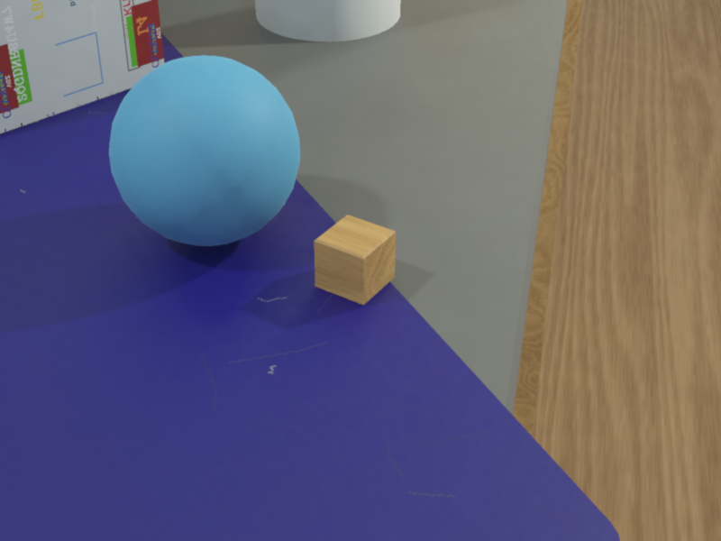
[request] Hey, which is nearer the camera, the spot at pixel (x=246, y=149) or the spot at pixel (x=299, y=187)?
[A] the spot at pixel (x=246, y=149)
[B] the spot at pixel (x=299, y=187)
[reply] [A] the spot at pixel (x=246, y=149)
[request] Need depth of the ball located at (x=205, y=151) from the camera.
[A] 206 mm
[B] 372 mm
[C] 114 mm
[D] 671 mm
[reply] [B] 372 mm
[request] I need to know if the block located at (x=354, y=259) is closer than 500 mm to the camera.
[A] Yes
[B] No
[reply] [A] Yes
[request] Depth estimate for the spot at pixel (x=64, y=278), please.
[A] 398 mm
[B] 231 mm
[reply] [A] 398 mm
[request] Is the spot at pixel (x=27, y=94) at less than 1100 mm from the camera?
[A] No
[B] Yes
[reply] [B] Yes
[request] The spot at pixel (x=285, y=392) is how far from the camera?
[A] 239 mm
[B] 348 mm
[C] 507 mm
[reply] [B] 348 mm
